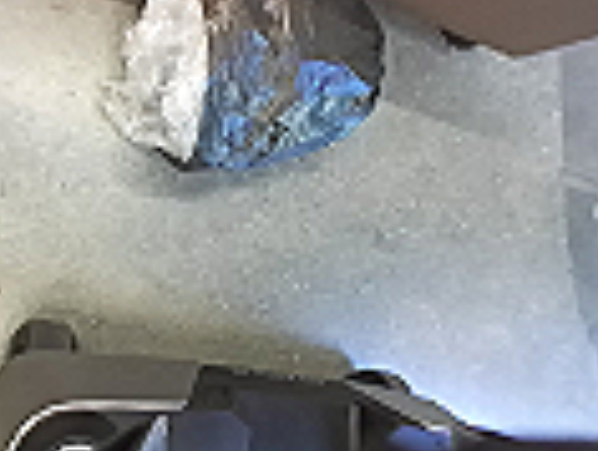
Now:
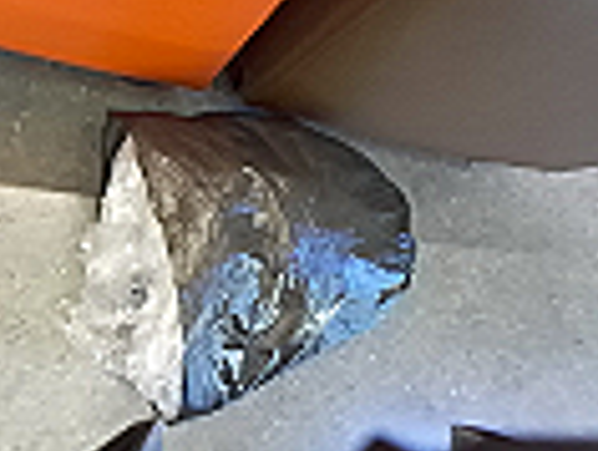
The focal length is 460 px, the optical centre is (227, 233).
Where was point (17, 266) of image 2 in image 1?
[71, 47]
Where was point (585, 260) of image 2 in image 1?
[531, 153]
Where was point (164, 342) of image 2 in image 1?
[192, 81]
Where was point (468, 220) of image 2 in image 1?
[438, 96]
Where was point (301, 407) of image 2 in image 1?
[279, 211]
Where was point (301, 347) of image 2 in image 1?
[286, 129]
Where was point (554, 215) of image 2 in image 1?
[512, 109]
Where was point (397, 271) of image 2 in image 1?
[366, 82]
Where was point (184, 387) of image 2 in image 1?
[200, 131]
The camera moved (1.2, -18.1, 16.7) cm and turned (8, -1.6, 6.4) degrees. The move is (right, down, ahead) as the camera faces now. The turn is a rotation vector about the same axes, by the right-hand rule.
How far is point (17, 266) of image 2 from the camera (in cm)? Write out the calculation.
In image 1: (71, 47)
Lens distortion: small
With the camera's turn undone = (71, 47) rotated by (-8, 1.6, -6.4) degrees = (76, 136)
Disparity in y = 136 - 266 = -130 px
Pixels from centre = 136 - 233 = -97 px
Depth = (focal length * move down - pixels from centre * move ahead) / disparity = (460 * (-18.1) - (-97) * 16.7) / (-130) = (-8326 - (-1619.9)) / (-130) = -6706.1 / (-130) = 51.6 cm
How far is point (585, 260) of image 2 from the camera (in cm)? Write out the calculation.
In image 1: (531, 153)
Lens distortion: small
With the camera's turn undone = (531, 153) rotated by (-8, 1.6, -6.4) degrees = (536, 183)
Disparity in y = 183 - 260 = -77 px
Pixels from centre = 183 - 233 = -50 px
Depth = (focal length * move down - pixels from centre * move ahead) / disparity = (460 * (-18.1) - (-50) * 16.7) / (-77) = (-8326 - (-835)) / (-77) = -7491 / (-77) = 97.3 cm
